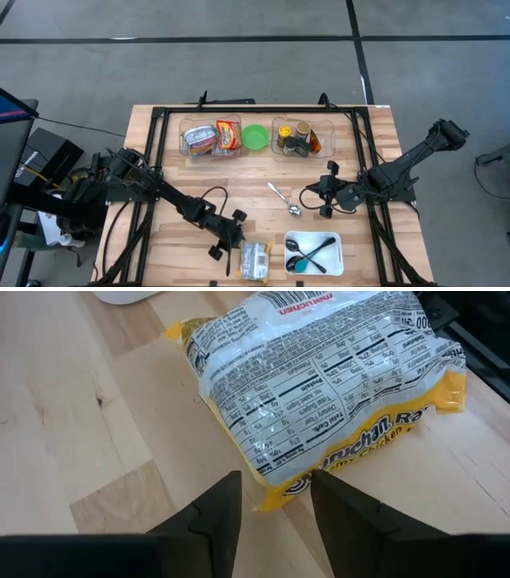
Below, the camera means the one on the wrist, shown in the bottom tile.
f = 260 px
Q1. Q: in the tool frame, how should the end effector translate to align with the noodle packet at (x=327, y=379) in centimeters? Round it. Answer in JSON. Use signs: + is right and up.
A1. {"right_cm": 2, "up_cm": 4}

